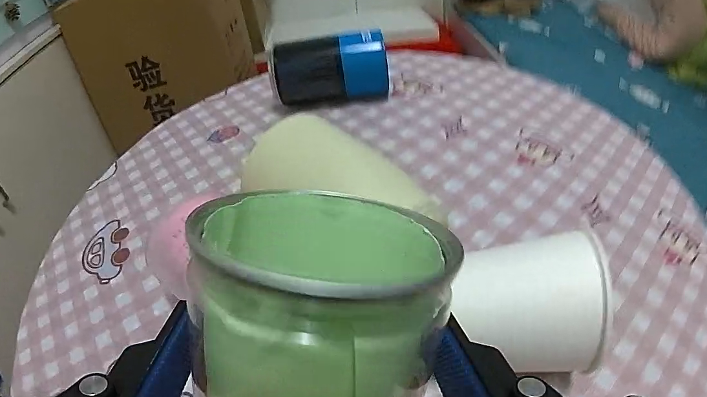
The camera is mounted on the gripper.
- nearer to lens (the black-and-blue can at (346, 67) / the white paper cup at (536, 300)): the white paper cup
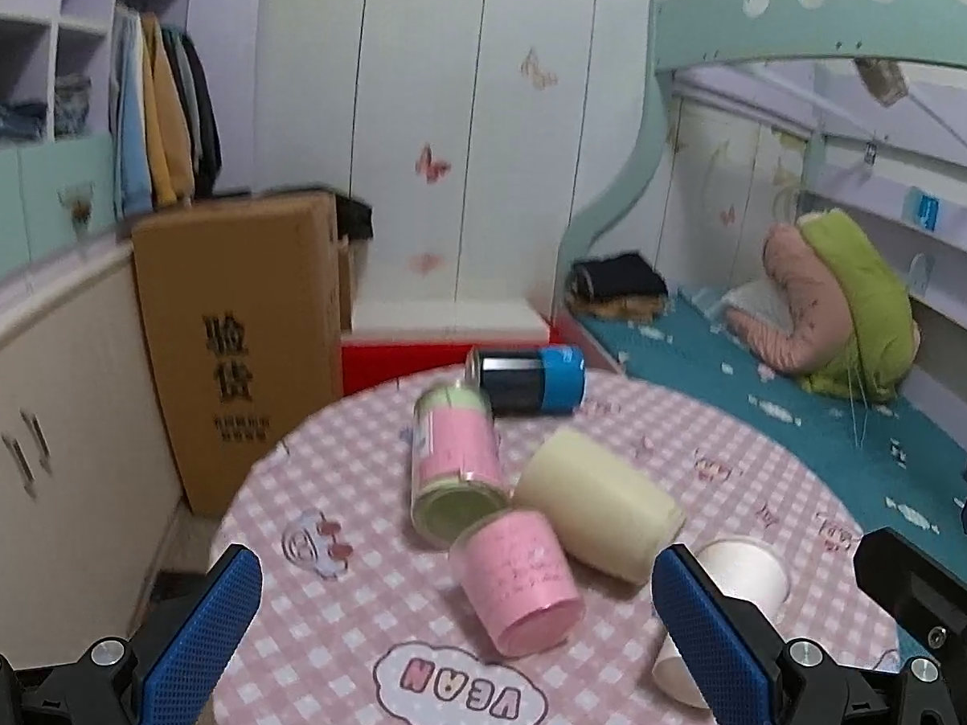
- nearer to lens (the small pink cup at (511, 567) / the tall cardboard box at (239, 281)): the small pink cup
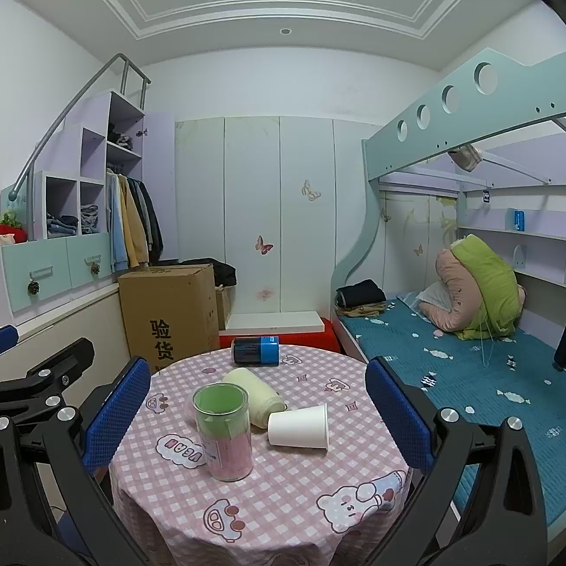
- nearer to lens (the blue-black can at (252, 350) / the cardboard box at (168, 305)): the blue-black can
